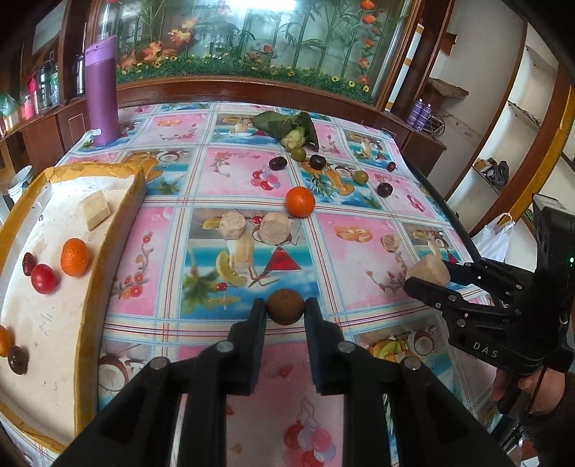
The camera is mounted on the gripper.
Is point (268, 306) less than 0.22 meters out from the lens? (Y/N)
Y
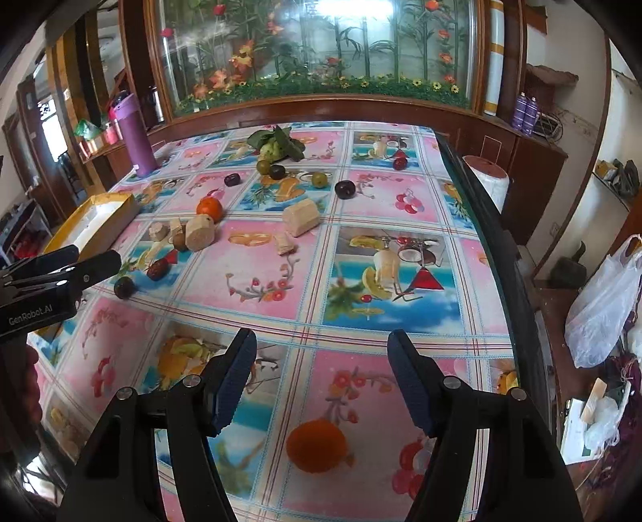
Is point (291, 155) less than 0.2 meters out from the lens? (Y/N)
N
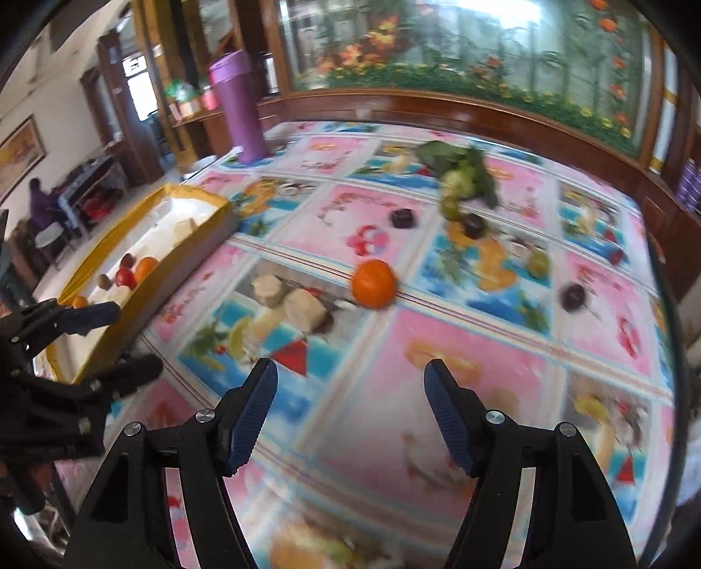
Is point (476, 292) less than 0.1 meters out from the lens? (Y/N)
N
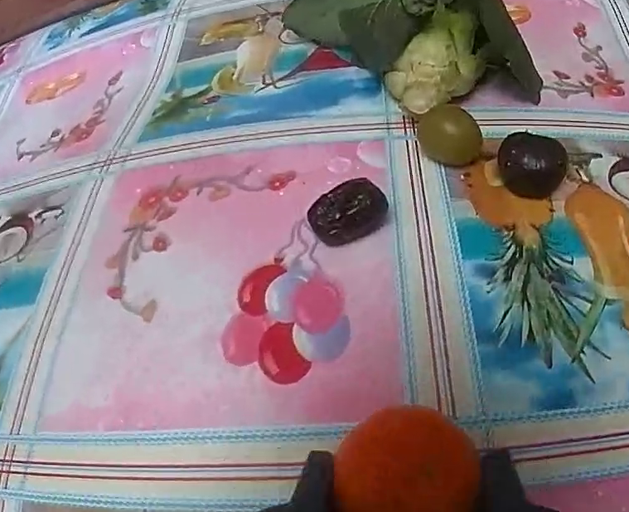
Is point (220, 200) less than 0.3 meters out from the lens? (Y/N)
Y
